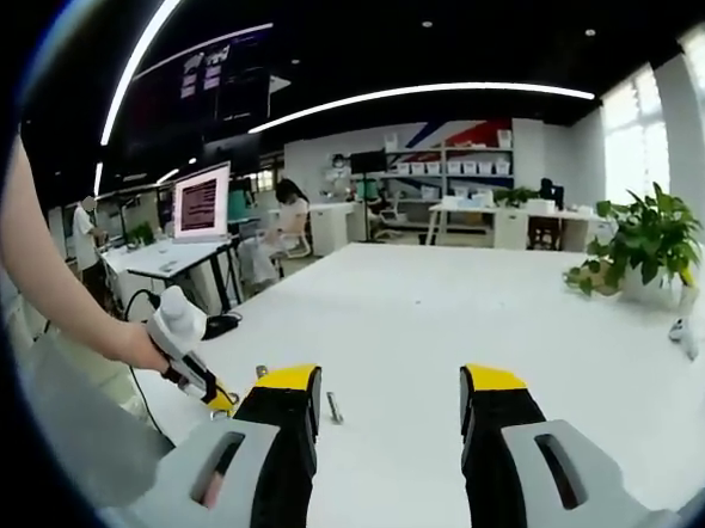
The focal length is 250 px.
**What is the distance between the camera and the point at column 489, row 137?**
456.3 cm

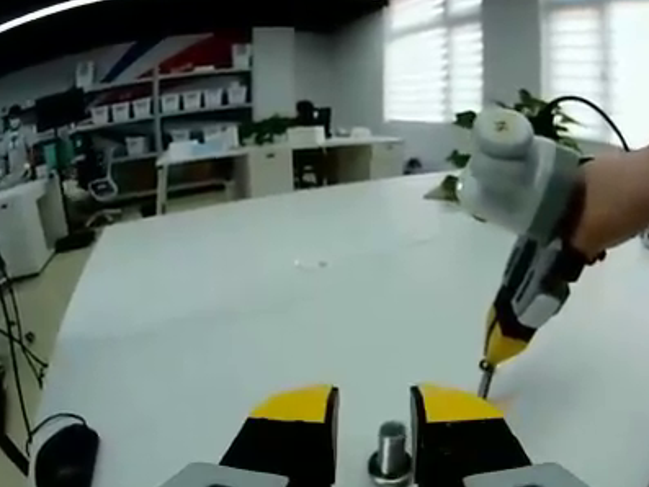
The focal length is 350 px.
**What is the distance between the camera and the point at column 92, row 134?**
448.7 cm

